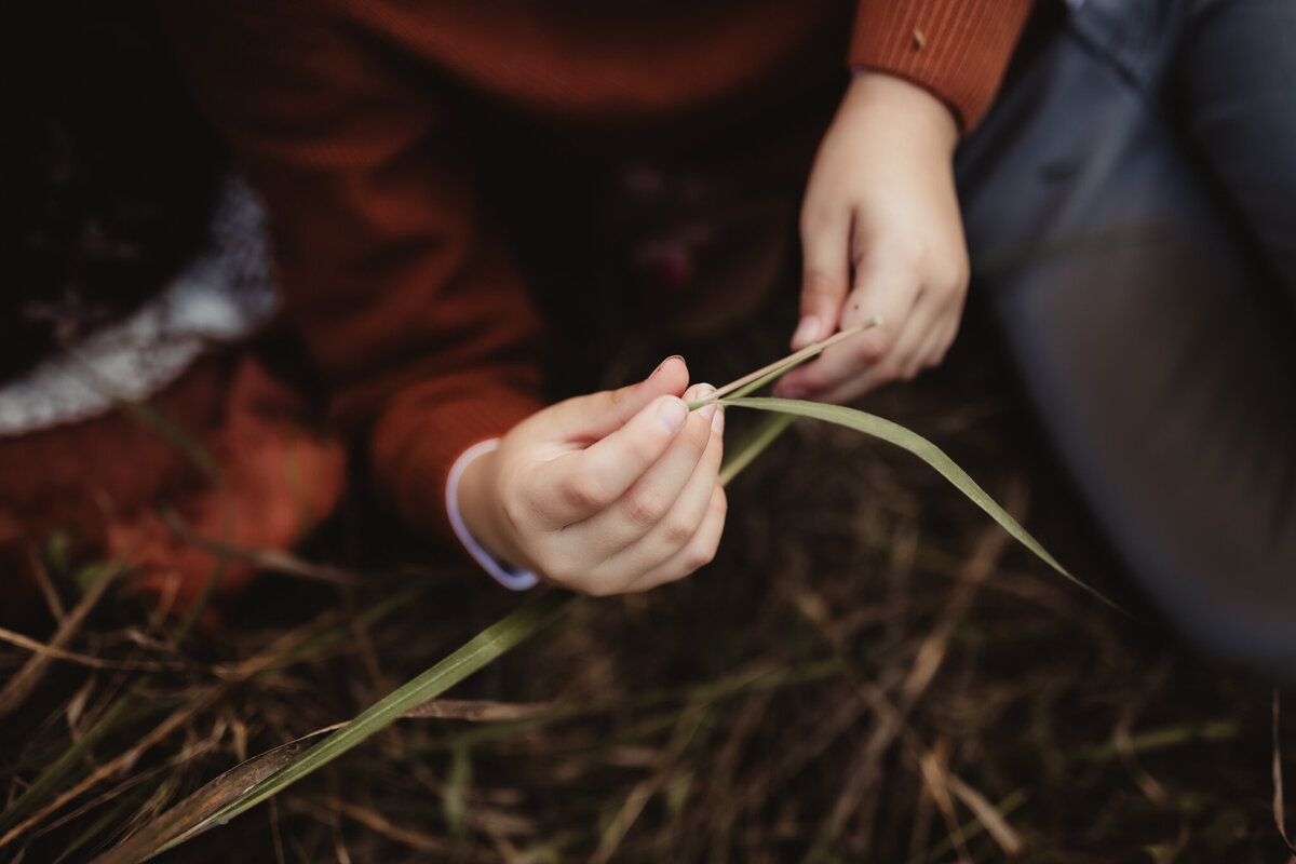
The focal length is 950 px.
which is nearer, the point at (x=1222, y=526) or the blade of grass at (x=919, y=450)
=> The blade of grass at (x=919, y=450).
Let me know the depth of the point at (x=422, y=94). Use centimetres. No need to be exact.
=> Approximately 43 centimetres.
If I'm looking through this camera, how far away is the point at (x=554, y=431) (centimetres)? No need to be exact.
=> Approximately 31 centimetres.
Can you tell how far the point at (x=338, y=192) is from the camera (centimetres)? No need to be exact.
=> Approximately 41 centimetres.
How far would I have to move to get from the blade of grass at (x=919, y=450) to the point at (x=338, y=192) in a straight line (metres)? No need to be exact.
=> Approximately 0.27 metres.
